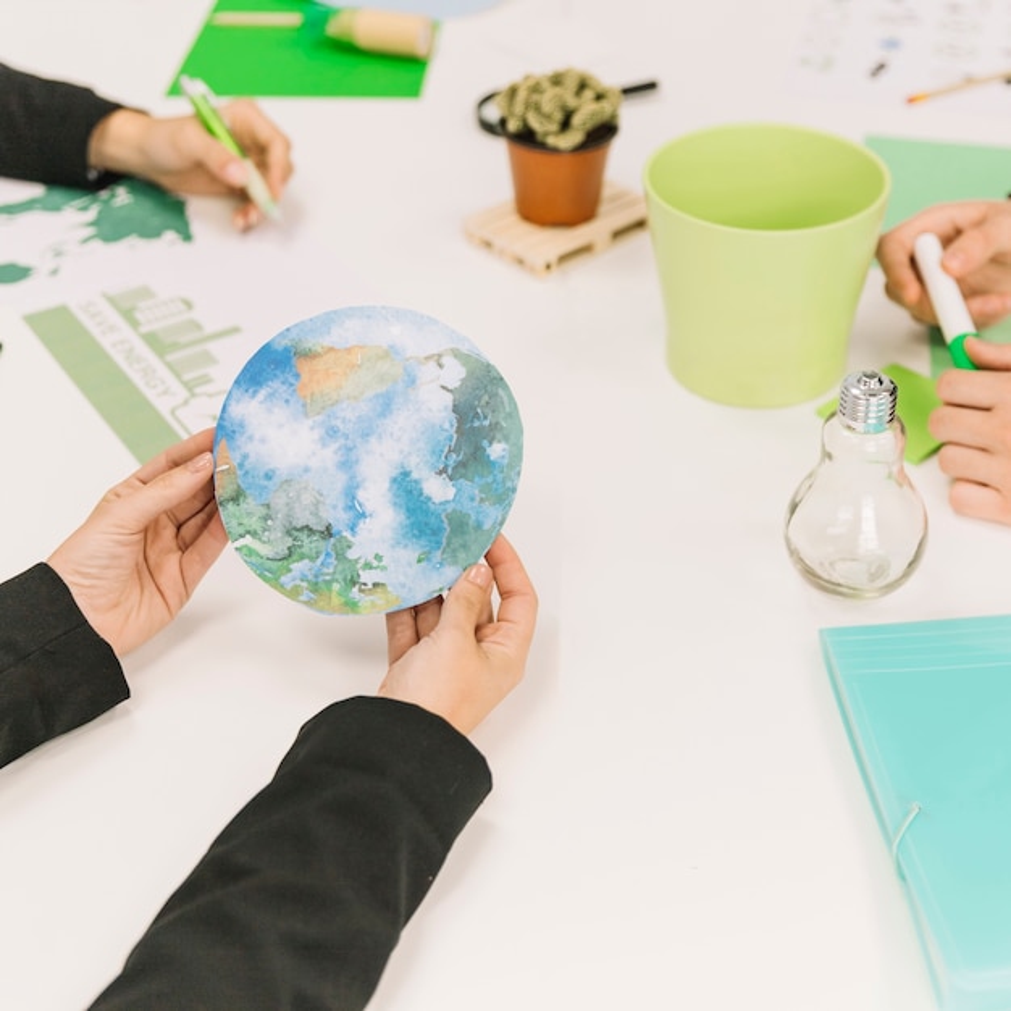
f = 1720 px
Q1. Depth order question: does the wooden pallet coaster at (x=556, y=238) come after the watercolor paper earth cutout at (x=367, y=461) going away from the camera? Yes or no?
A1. yes

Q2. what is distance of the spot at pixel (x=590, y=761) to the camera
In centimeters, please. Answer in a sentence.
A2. In camera coordinates, the spot at pixel (x=590, y=761) has a depth of 77.7 cm.

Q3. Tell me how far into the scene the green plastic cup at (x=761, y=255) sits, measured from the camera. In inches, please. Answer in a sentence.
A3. The green plastic cup at (x=761, y=255) lies at roughly 34.7 in from the camera.

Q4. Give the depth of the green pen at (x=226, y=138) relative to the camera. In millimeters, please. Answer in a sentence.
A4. Relative to the camera, the green pen at (x=226, y=138) sits at a depth of 1099 mm.

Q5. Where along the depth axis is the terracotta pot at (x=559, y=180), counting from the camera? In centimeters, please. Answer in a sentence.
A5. The distance from the camera to the terracotta pot at (x=559, y=180) is 103.4 cm.

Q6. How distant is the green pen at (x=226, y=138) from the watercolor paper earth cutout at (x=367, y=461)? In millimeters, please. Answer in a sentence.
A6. The actual distance between the watercolor paper earth cutout at (x=367, y=461) and the green pen at (x=226, y=138) is close to 411 mm.

